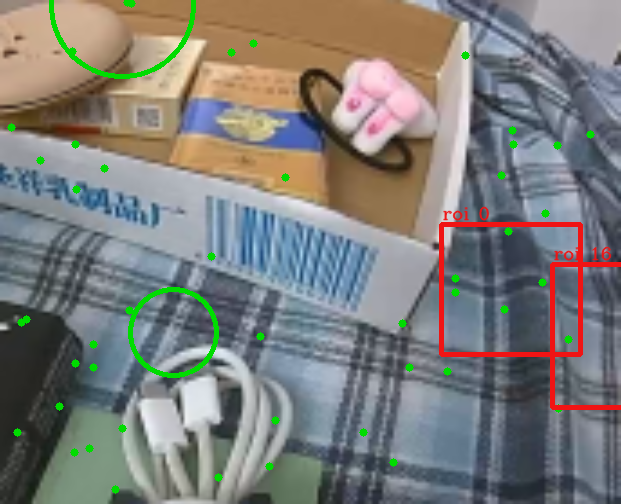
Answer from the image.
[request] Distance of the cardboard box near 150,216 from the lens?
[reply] 164 mm
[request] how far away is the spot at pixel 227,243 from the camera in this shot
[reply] 164 mm
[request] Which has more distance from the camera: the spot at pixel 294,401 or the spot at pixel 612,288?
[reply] the spot at pixel 612,288
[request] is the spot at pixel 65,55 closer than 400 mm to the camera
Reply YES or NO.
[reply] YES
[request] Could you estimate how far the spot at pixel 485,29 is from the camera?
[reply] 302 mm
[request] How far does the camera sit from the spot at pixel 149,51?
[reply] 230 mm
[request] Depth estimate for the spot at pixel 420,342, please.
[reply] 172 mm
